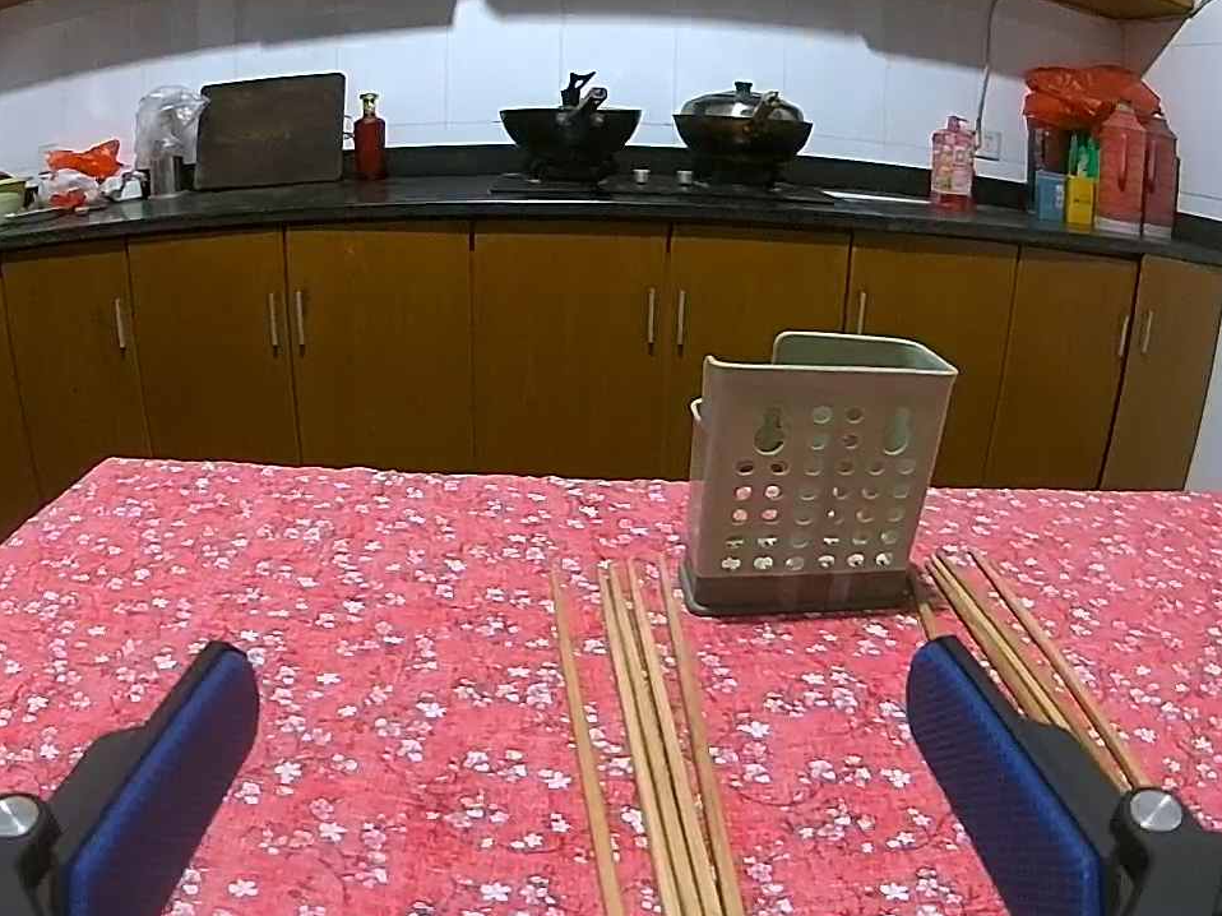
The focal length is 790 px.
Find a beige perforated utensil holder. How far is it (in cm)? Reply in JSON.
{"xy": [813, 454], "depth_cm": 38.4}
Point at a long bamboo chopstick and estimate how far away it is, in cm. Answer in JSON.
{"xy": [691, 857], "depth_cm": 25.4}
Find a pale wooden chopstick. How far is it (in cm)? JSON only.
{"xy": [1038, 633], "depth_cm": 38.3}
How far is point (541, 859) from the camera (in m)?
0.257
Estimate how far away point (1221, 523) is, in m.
0.514
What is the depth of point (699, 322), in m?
1.532
